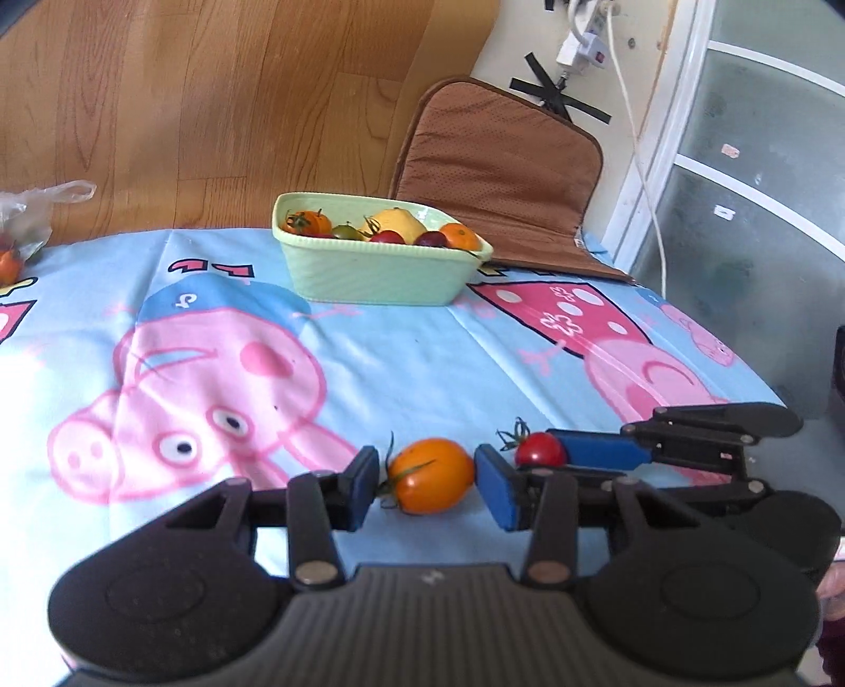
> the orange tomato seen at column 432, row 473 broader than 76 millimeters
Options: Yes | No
No
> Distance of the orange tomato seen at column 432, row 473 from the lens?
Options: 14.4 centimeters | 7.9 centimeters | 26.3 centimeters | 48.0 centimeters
14.4 centimeters
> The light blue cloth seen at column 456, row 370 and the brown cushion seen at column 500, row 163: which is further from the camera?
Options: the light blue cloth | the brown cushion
the brown cushion
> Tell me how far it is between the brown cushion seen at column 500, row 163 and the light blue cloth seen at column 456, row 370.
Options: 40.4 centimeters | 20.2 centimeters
40.4 centimeters
